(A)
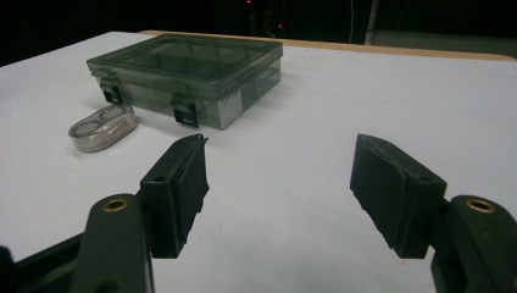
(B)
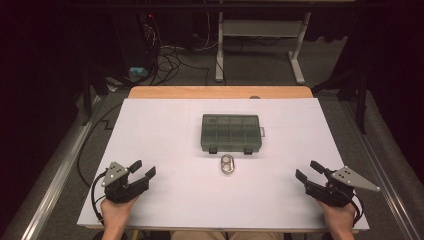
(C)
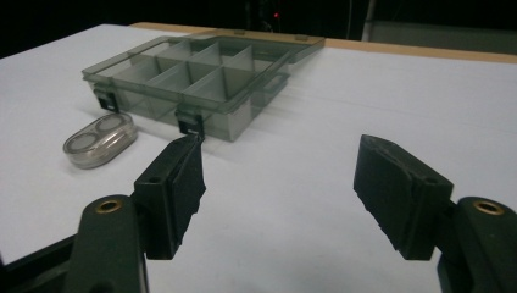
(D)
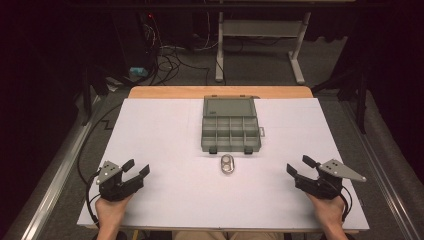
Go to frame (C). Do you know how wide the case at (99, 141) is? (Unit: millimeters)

roughly 61 mm

